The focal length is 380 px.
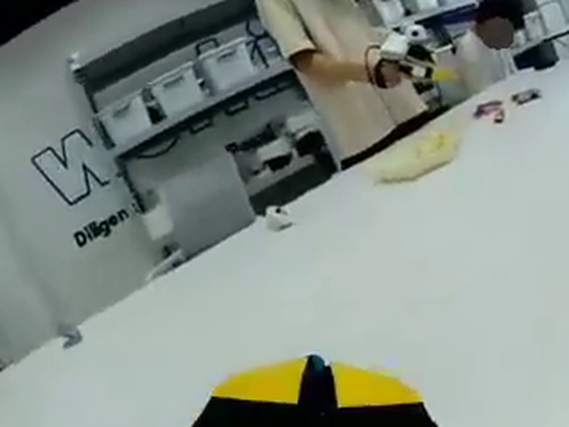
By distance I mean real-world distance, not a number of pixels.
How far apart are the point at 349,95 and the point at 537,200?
2.666 feet

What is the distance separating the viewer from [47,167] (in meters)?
2.352

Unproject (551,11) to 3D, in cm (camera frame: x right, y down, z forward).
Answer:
(296.8, -222.4, 300.7)

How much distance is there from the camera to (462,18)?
2.946m

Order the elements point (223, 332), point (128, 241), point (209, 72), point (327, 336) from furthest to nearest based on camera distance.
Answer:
point (128, 241) > point (209, 72) > point (223, 332) > point (327, 336)

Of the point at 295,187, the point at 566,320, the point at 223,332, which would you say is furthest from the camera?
the point at 295,187

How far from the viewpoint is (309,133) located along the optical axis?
2.305 meters

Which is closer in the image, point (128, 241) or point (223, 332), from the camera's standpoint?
point (223, 332)

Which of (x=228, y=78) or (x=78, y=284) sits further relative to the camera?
(x=78, y=284)

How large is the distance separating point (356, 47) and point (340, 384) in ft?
3.989

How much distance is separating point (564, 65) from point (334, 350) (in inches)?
51.59

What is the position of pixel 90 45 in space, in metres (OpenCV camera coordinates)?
(-1.463, -1.216, 2.358)

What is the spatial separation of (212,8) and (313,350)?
7.354 feet

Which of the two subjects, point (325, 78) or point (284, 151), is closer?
point (325, 78)

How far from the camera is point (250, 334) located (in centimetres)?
49.9

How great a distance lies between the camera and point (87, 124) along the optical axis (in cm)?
241.6

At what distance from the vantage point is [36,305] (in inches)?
85.37

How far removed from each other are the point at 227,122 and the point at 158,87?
29.52 inches

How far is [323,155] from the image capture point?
2174 millimetres

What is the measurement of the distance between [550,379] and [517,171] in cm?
42.1

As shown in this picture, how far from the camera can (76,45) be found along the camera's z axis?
2.326 m

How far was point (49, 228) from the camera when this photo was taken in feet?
7.822

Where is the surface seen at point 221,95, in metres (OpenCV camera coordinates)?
(-0.359, -0.658, 2.051)
